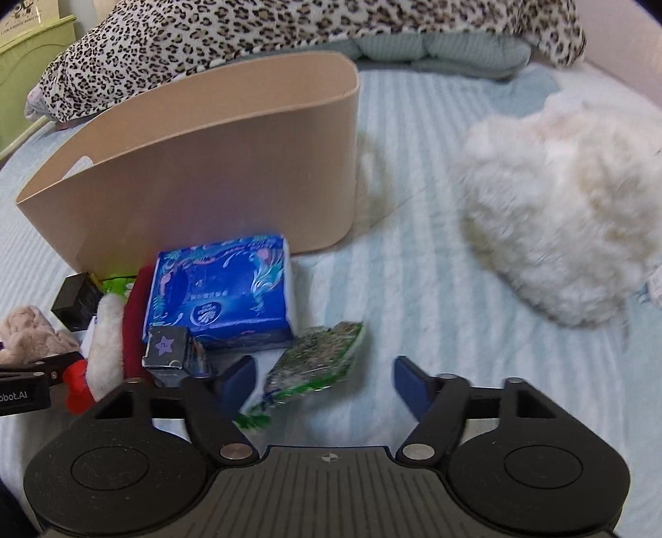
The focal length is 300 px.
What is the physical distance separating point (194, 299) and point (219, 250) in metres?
0.04

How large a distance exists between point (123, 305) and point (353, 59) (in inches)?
27.77

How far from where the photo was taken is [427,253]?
222 mm

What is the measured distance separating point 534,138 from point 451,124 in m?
0.23

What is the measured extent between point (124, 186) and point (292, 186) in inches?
4.16

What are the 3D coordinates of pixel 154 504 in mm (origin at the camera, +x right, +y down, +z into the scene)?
(-30, 37, 37)

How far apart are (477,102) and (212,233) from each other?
49.0 centimetres

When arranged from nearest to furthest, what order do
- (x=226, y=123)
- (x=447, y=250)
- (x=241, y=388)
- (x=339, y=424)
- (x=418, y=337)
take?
(x=241, y=388)
(x=226, y=123)
(x=339, y=424)
(x=418, y=337)
(x=447, y=250)

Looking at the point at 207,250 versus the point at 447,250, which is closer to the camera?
the point at 207,250

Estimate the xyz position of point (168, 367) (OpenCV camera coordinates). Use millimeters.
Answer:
(-79, 38, 133)

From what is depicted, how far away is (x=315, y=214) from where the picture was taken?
0.652 ft

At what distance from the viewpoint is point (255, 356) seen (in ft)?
0.63

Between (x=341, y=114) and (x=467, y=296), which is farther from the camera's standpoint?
(x=467, y=296)

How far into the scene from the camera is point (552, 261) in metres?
0.15

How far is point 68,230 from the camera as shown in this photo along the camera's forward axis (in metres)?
0.17

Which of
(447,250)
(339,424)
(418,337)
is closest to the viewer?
(339,424)

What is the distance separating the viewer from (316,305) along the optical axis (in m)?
0.21

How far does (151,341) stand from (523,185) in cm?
22.3

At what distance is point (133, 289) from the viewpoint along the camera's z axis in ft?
0.62

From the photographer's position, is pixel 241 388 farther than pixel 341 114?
No

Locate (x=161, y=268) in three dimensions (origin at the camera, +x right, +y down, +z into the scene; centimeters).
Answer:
(-11.3, -1.5, 18.7)

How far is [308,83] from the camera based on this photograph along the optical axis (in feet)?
0.91

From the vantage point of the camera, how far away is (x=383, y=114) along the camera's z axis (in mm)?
374
